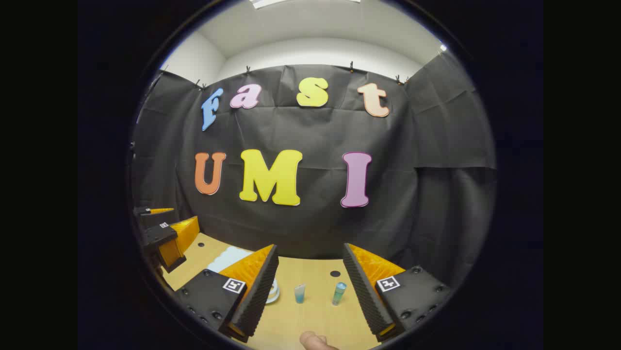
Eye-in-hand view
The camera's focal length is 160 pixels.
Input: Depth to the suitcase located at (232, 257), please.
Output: 68.7 cm
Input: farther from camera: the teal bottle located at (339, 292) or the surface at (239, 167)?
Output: the surface at (239, 167)
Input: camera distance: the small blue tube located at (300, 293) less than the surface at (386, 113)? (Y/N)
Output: Y
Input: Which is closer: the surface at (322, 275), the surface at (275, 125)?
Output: the surface at (322, 275)
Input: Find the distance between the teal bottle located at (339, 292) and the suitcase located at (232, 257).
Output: 65.3 cm
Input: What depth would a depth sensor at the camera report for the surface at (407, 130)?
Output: 83.2 cm
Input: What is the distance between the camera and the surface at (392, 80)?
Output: 83.1 cm
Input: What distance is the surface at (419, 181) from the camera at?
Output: 84.3 cm
